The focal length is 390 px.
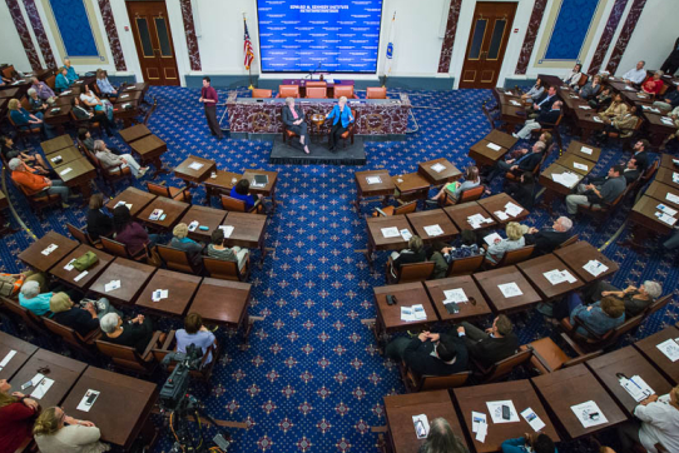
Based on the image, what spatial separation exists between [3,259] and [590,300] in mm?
9174

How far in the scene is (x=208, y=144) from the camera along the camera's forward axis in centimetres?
975

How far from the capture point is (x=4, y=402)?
3467 millimetres

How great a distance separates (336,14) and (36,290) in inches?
426

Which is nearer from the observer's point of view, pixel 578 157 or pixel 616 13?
pixel 578 157

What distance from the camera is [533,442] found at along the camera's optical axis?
343 centimetres

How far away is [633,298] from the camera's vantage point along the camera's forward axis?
4844 mm

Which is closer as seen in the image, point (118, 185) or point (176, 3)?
point (118, 185)

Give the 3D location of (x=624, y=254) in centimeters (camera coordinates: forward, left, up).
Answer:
(696, -494, -48)

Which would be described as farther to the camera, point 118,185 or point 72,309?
point 118,185

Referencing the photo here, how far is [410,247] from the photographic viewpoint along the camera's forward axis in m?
5.49

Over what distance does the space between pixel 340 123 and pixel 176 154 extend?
4.09 metres

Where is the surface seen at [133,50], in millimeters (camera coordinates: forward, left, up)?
(12177, 6736, 5741)

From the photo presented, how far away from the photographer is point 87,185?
741 cm

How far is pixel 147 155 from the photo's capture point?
318 inches

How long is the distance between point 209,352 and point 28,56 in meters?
13.5

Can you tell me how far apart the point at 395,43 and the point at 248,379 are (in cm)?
1112

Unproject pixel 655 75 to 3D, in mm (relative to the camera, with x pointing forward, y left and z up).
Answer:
(11189, -8912, 4280)

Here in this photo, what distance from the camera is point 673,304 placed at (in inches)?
241

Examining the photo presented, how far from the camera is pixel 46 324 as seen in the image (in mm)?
4623

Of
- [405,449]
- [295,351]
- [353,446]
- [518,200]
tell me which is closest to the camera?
[405,449]

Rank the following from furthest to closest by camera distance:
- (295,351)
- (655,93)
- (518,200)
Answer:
(655,93) → (518,200) → (295,351)

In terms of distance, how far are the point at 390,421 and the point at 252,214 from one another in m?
3.91
